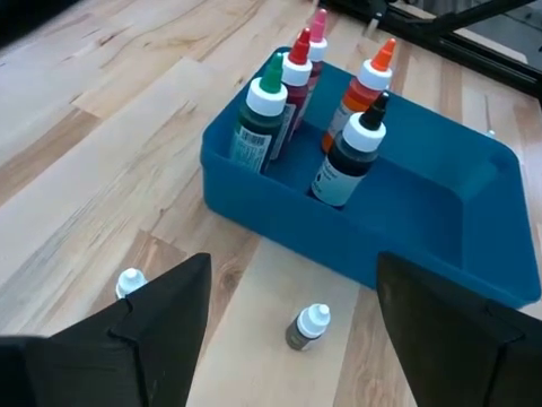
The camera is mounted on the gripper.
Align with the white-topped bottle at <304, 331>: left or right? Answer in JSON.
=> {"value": "right"}
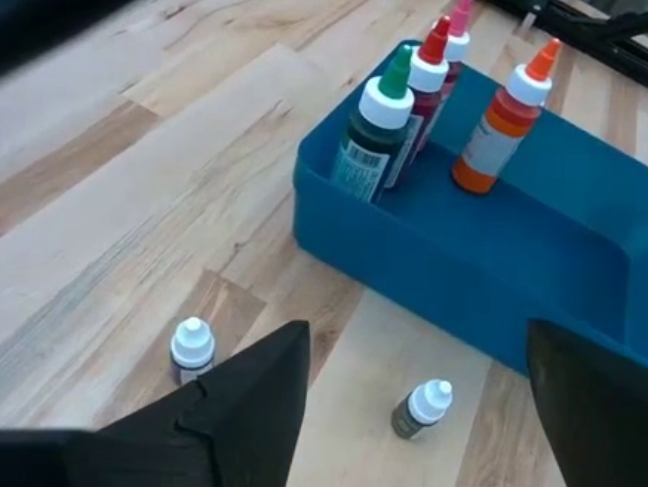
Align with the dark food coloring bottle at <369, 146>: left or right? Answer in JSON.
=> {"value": "left"}
